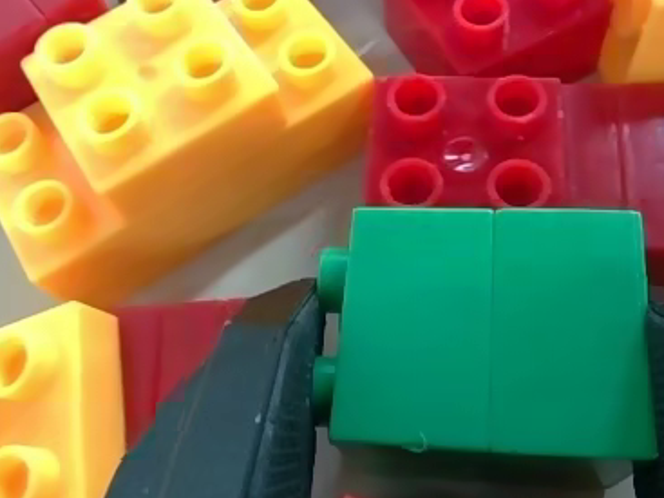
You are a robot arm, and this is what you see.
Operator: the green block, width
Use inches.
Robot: 1.5
